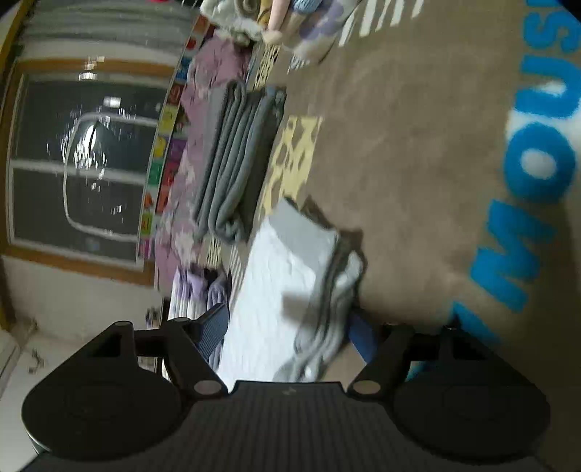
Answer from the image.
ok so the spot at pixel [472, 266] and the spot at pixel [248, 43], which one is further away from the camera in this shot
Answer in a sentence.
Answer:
Of the spot at pixel [472, 266] and the spot at pixel [248, 43], the more distant from the viewpoint is the spot at pixel [248, 43].
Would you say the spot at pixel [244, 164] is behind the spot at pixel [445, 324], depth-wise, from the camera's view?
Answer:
yes
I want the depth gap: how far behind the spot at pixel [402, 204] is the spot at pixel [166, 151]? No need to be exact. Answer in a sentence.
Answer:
The front-to-back separation from the spot at pixel [402, 204] back to the spot at pixel [166, 151] is 1328 mm.
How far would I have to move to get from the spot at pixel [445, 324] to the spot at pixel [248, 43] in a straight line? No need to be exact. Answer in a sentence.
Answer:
The actual distance between the spot at pixel [445, 324] and the spot at pixel [248, 43] is close to 1348 mm.
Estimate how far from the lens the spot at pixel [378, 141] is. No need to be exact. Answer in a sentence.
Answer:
From the lens, the spot at pixel [378, 141] is about 134 mm away.
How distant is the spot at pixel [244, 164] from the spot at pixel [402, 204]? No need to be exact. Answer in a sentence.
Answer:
distance from the spot at pixel [402, 204] to the spot at pixel [244, 164] is roughly 266 mm
